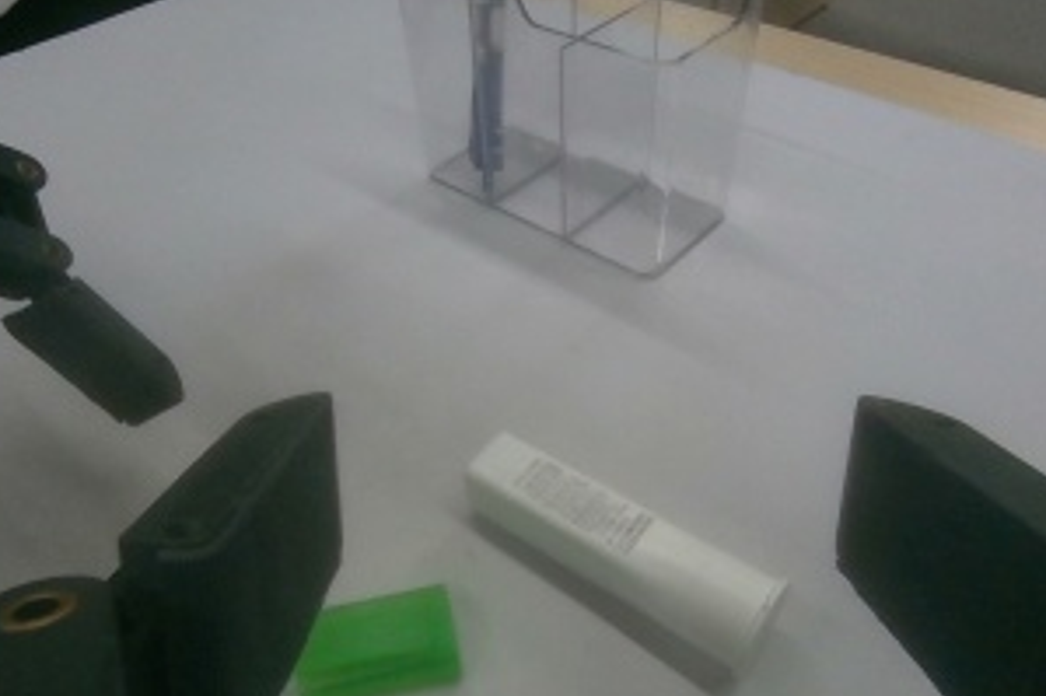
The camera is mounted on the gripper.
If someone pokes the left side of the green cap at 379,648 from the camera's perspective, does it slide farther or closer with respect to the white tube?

Closer.

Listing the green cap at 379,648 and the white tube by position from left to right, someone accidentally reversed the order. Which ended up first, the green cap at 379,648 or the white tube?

The white tube.

